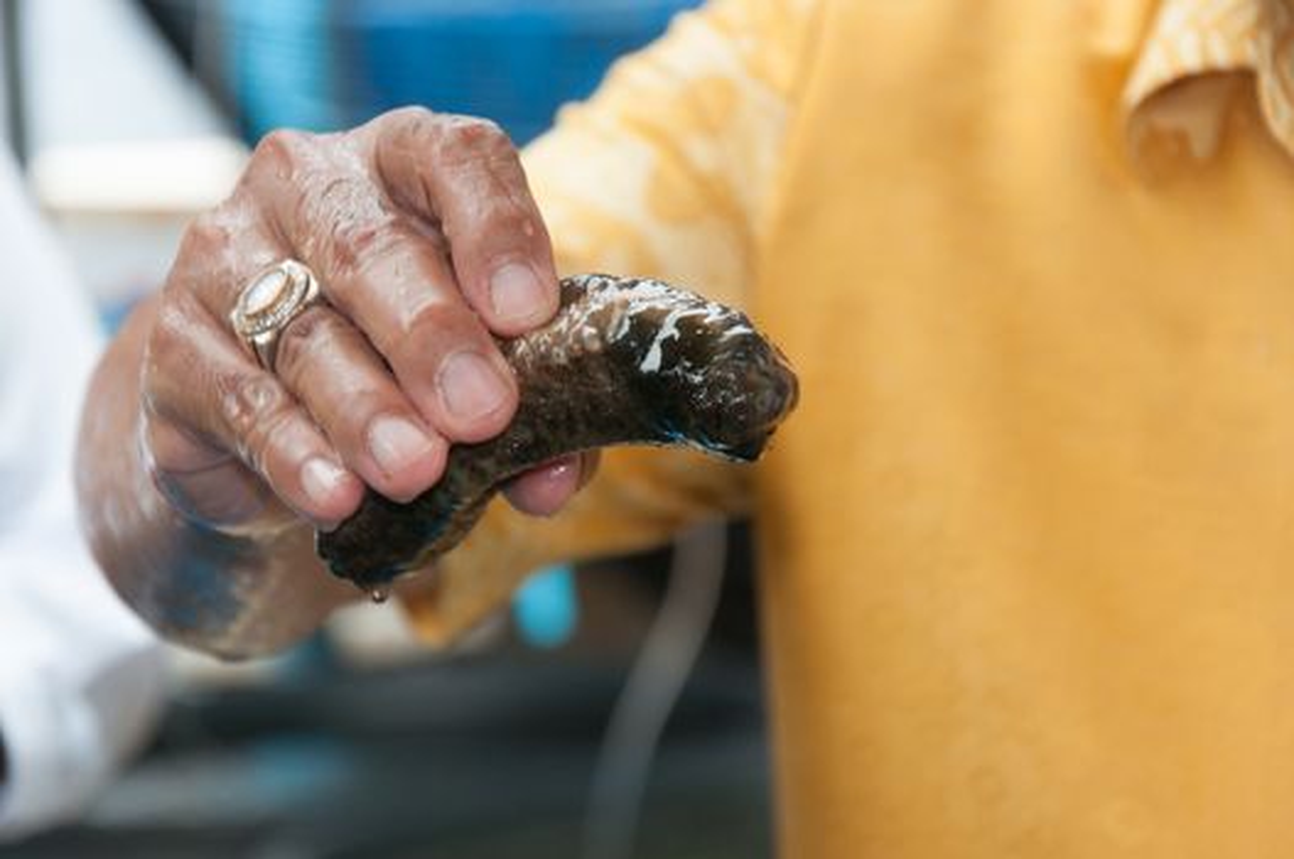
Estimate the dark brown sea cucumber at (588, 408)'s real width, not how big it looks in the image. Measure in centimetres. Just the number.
2.9

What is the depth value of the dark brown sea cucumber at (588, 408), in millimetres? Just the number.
644

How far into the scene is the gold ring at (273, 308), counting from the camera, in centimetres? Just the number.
67.4

